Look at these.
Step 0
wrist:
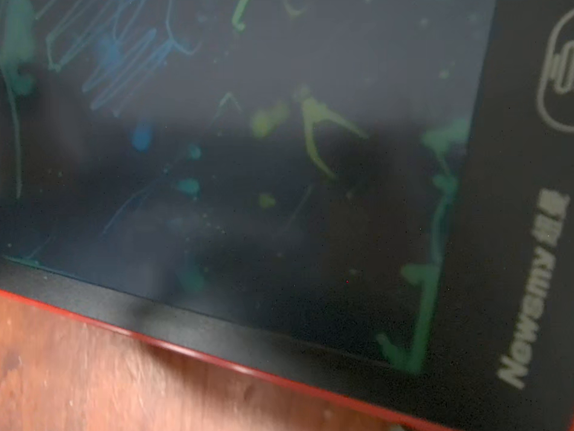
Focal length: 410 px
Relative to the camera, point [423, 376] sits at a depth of 95 mm.
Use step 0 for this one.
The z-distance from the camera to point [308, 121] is 95 mm.
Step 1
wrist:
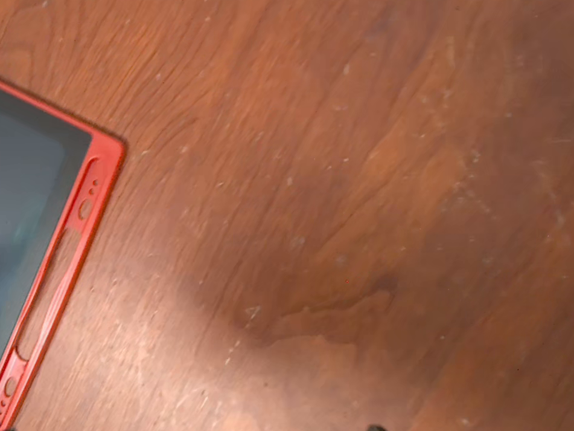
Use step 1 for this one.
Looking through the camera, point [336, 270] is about 164 mm away.
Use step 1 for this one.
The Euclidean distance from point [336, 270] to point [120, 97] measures 111 mm.
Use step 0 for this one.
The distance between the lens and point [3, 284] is 111 mm.
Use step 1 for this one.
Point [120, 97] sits 164 mm from the camera.
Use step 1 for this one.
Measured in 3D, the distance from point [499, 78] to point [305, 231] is 87 mm.
